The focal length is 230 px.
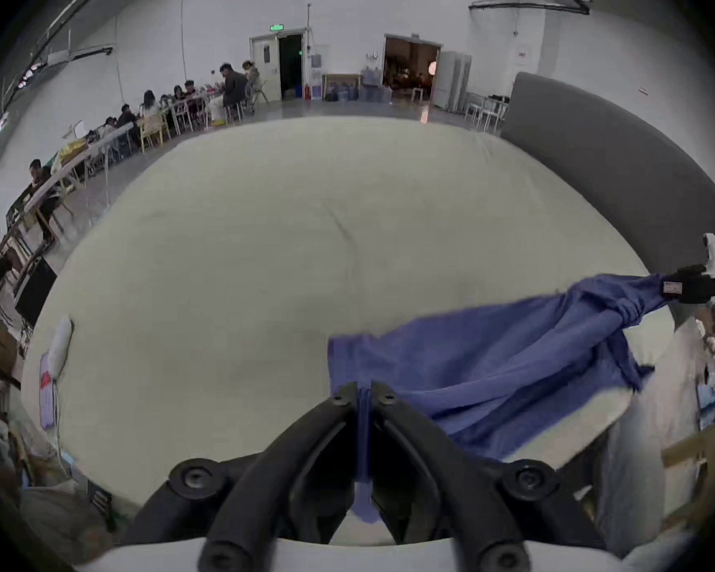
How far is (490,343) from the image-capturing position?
0.795 feet

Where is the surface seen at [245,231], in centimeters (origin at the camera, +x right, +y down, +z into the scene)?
(-18.8, -9.1, 35.3)

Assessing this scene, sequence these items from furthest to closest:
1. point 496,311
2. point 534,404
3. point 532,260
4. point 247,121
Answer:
point 247,121
point 532,260
point 496,311
point 534,404

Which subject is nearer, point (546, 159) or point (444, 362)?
point (444, 362)

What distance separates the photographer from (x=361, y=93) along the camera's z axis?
4498 millimetres

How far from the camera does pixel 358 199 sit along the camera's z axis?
0.427 metres

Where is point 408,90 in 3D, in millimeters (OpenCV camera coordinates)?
(1583, -6144, 5441)

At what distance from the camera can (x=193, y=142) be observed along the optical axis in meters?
0.792

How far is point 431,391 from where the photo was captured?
170mm

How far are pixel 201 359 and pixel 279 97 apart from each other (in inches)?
281.63

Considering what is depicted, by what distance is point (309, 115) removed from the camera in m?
3.381

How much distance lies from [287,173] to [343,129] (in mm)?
466

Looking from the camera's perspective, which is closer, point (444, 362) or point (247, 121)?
point (444, 362)

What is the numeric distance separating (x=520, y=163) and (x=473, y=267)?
0.855 meters

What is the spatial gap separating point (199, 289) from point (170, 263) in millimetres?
100

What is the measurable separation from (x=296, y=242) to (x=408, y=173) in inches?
14.03

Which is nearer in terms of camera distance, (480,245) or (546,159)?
(480,245)

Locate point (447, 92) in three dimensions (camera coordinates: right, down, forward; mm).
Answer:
(2402, -5217, 4479)

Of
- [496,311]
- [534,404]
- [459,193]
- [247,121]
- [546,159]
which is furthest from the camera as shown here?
[247,121]

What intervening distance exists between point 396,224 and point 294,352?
0.265 meters

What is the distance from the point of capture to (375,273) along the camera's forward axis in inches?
12.14

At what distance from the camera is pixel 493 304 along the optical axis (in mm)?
286

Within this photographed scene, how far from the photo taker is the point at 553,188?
63.6cm
